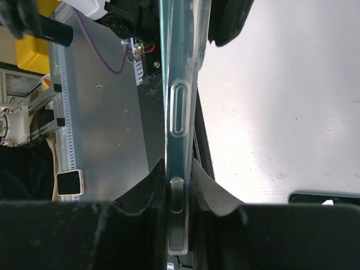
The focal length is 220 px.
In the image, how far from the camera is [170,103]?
0.260ft

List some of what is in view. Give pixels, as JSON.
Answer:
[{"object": "clear case", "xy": [180, 84]}]

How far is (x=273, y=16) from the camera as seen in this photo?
0.340 metres

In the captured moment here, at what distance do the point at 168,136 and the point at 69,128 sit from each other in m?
0.741

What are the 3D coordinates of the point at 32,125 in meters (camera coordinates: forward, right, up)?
(0.888, -0.606, 0.045)

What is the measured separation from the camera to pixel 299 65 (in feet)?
1.041

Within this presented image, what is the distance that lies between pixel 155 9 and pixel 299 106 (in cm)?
36.8

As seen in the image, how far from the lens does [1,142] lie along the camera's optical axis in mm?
864

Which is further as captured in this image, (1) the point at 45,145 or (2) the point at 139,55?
(1) the point at 45,145

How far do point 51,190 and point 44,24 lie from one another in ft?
2.020

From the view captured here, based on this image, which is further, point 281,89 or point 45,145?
point 45,145

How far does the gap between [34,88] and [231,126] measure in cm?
298.0

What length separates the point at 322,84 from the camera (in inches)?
11.80

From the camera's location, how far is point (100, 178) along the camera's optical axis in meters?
0.611

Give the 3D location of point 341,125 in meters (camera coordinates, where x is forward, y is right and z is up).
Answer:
(0.286, 0.212, 0.014)

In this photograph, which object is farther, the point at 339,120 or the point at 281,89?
the point at 281,89

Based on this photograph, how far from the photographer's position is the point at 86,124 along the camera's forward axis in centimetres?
66.1

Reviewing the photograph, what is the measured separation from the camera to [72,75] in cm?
72.0
